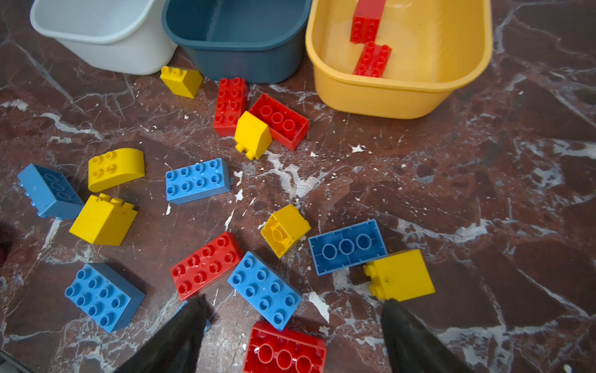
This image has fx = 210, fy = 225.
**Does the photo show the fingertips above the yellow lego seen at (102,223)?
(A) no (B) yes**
A

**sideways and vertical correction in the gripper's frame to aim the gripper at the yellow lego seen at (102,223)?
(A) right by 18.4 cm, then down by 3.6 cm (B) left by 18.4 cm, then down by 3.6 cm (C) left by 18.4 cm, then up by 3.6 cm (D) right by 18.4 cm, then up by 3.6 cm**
B

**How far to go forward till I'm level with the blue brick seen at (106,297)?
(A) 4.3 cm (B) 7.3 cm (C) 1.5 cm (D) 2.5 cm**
B

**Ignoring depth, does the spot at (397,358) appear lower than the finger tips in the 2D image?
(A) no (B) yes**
B

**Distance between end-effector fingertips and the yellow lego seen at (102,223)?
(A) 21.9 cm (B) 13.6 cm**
A

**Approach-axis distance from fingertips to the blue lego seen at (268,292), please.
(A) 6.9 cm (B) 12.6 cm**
A

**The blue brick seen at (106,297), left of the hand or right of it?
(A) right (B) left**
B

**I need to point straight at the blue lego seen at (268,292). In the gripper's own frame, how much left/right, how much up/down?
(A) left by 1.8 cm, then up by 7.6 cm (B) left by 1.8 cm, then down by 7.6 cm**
B

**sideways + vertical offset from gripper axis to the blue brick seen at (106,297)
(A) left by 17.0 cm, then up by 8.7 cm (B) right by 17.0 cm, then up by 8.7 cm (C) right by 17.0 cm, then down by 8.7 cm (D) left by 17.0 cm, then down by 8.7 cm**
D

